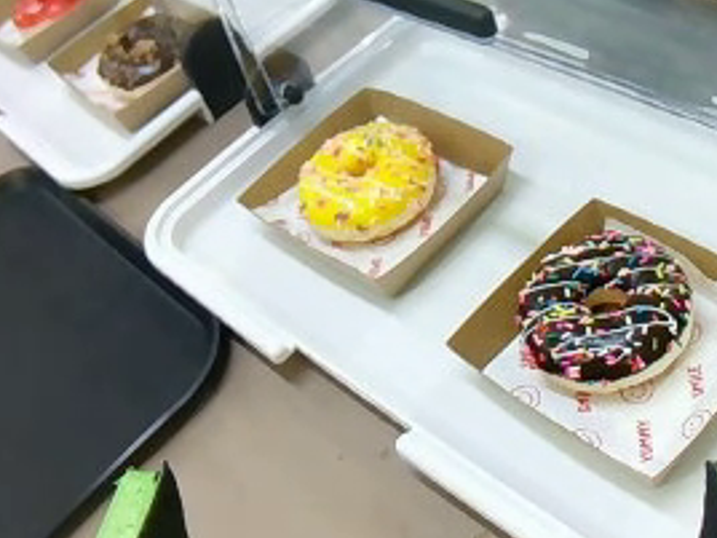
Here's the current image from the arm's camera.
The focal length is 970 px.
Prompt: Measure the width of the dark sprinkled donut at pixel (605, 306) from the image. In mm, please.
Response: About 92mm.

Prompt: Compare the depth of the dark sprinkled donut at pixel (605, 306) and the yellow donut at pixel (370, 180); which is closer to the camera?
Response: The dark sprinkled donut is in front.

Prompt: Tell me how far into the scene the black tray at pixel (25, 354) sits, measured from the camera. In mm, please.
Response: The black tray at pixel (25, 354) sits about 614mm away.

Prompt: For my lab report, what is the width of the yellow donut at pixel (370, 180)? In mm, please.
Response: About 94mm.

